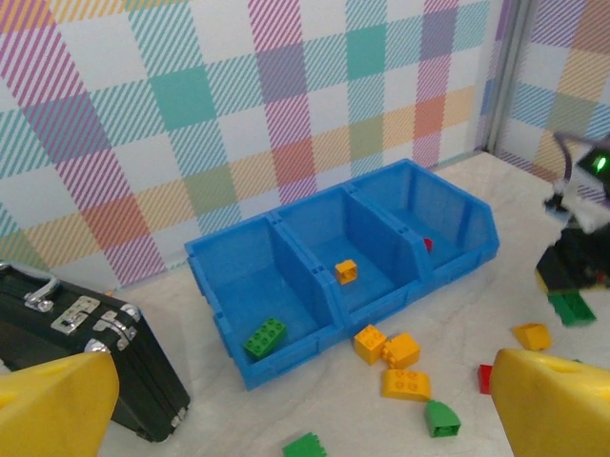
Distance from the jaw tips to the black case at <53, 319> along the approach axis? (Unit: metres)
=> About 0.223 metres.
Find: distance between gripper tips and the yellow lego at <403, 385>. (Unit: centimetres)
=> Something like 44.1 centimetres.
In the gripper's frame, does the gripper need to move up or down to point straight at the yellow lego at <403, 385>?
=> Move the gripper down.
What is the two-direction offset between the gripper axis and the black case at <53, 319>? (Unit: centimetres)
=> It's 24.4 centimetres to the left and 16.8 centimetres down in the gripper's frame.
